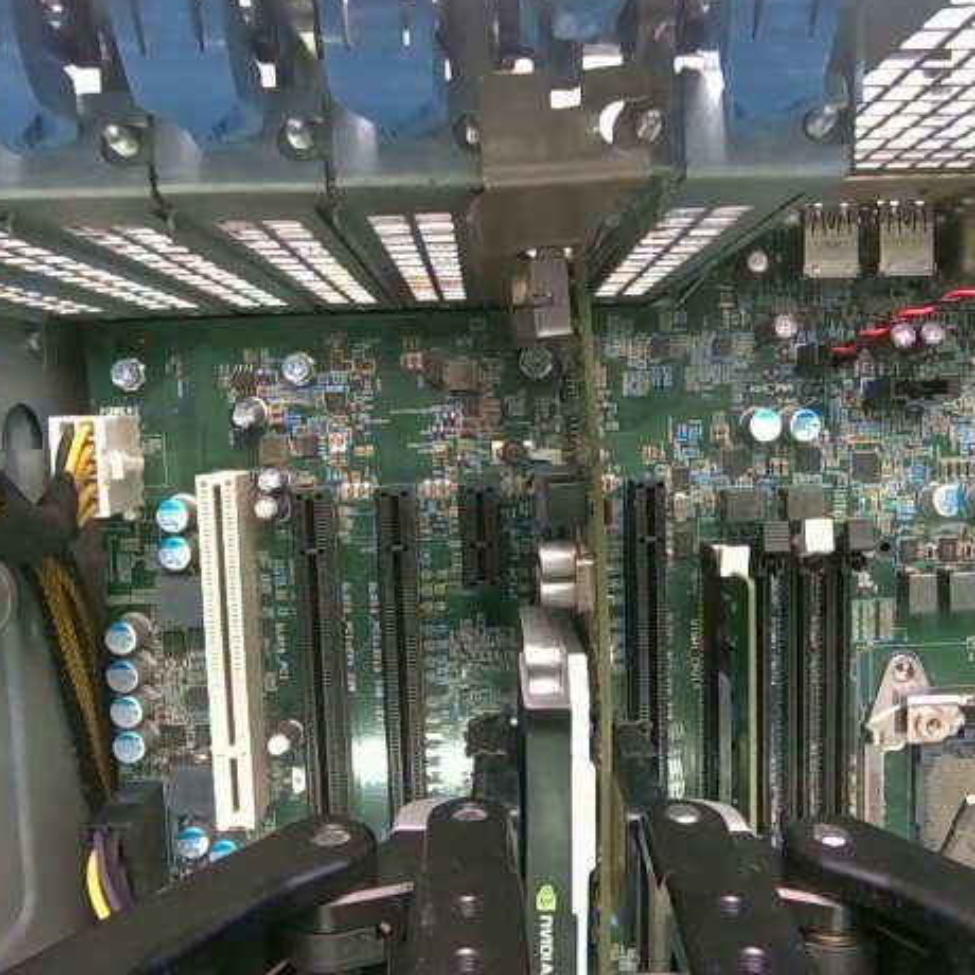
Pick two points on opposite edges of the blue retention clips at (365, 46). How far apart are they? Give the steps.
True size ~ 1.1 cm
Edges: (323, 51), (435, 38)
Size in the image = sqrt((435 - 323)**2 + (51 - 38)**2) = 113 px
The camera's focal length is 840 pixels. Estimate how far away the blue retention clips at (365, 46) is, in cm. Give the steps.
Depth = focal length * true size / size in the image = 840 * 1.1 / 113 = 8.2 cm
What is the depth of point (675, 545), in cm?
21.0
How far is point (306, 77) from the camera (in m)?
0.09
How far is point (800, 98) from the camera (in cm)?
9.0
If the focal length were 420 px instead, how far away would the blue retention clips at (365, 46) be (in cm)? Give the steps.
Depth = focal length * true size / size in the image = 420 * 1.1 / 113 = 4.1 cm
